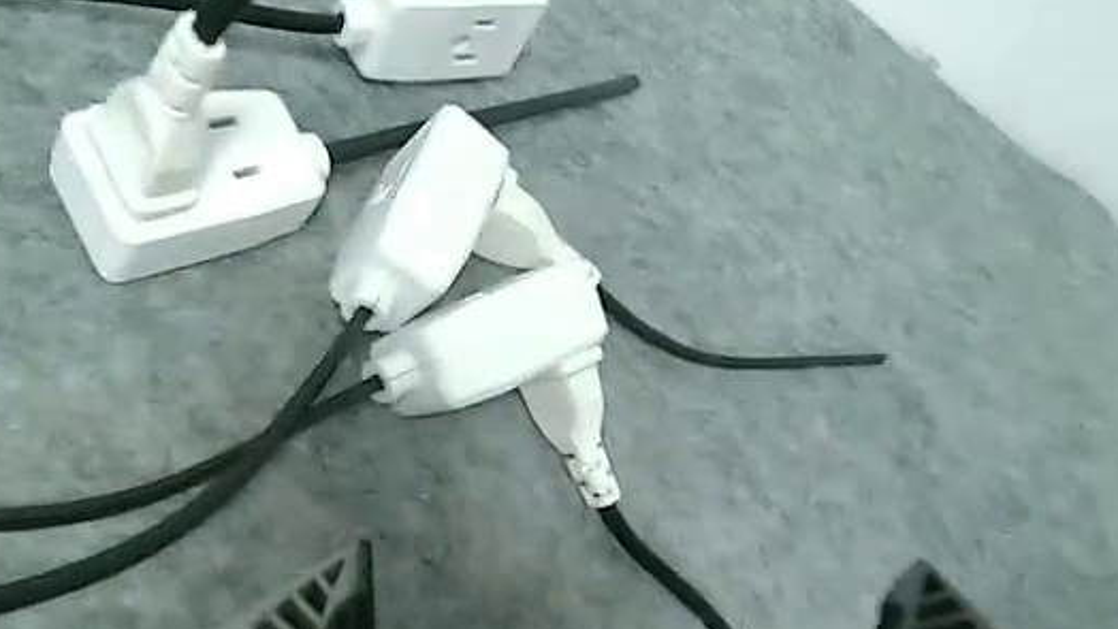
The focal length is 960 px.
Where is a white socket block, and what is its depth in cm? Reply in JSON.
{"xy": [261, 180], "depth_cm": 20.0}
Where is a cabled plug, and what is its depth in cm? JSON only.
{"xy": [176, 173], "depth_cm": 17.7}
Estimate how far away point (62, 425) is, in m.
0.181
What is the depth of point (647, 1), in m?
0.329
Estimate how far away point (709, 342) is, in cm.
28.4
